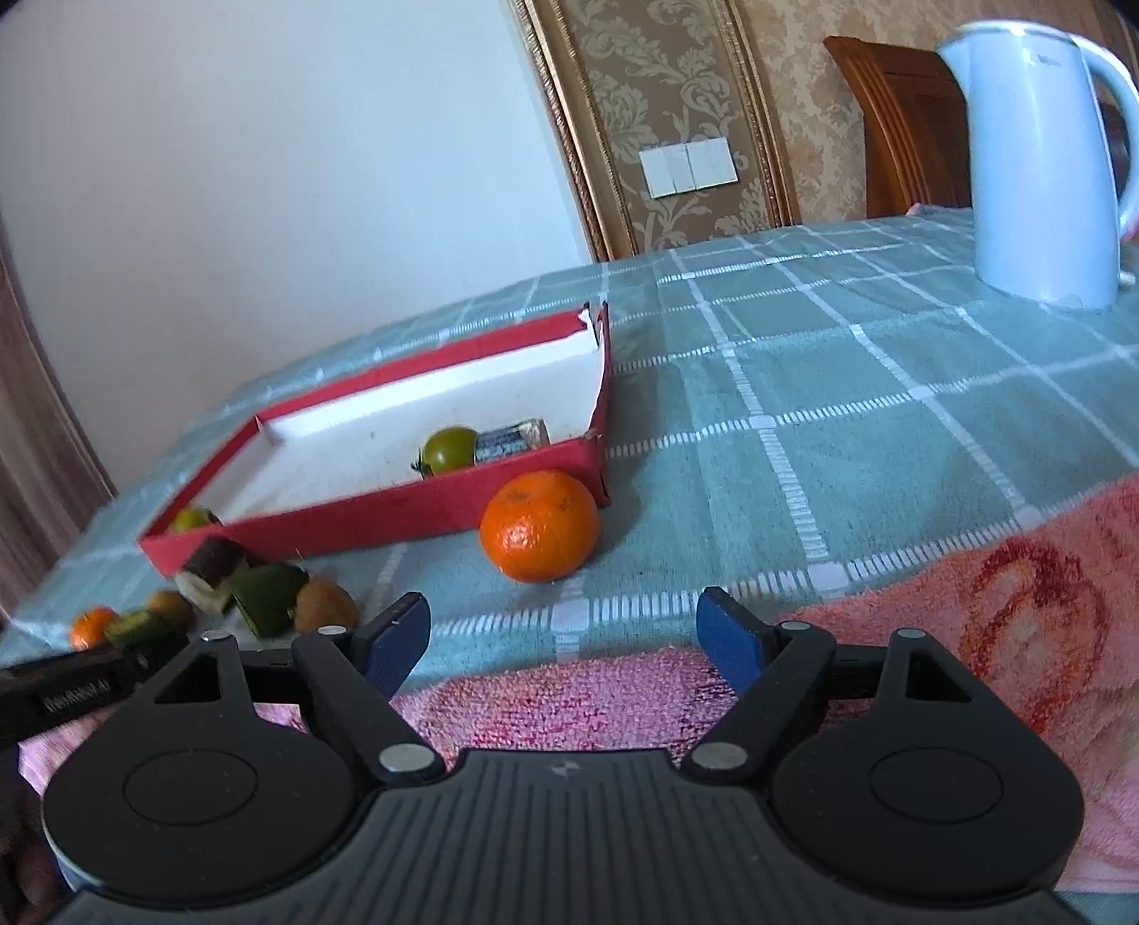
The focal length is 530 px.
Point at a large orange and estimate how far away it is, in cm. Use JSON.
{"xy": [539, 528], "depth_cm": 18.6}
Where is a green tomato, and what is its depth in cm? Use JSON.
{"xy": [448, 451], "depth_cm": 25.7}
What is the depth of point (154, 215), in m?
0.729
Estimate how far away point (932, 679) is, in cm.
6.9
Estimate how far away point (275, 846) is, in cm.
3.7
